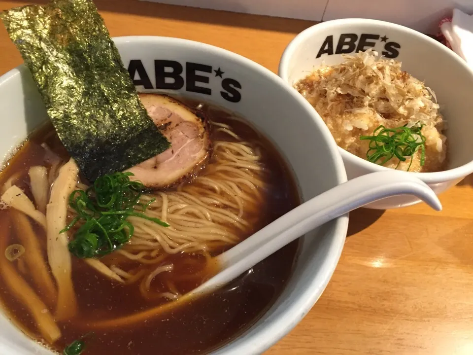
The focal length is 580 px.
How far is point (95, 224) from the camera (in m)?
0.295
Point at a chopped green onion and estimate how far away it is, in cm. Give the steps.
Location: (106, 215)
Edge pixels: (75, 254), (132, 173)
Size in the image = √((132 - 75)² + (254 - 173)²) = 99 px
Actual size ≈ 5.2 cm
Distance from the camera = focal length × actual size / size in the image = 580 × 5.2 / 99 = 30.5 cm
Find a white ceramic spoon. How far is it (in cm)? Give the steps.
Location: (314, 219)
Edge pixels: (190, 292), (413, 176)
Size in the image = √((413 - 190)² + (292 - 176)²) = 251 px
Actual size ≈ 11.5 cm
Distance from the camera = focal length × actual size / size in the image = 580 × 11.5 / 251 = 26.6 cm
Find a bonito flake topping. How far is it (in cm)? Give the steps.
Location: (376, 105)
Edge pixels: (309, 74), (445, 141)
Size in the image = √((445 - 309)² + (141 - 74)²) = 152 px
Actual size ≈ 9.6 cm
Distance from the camera = focal length × actual size / size in the image = 580 × 9.6 / 152 = 36.6 cm
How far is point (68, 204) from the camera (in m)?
0.309
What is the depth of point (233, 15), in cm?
46.3
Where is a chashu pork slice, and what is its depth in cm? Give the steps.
Location: (180, 140)
Edge pixels: (167, 186), (179, 101)
Size in the image = √((179 - 167)² + (186 - 101)²) = 86 px
Actual size ≈ 5.0 cm
Distance from the camera = focal length × actual size / size in the image = 580 × 5.0 / 86 = 33.7 cm
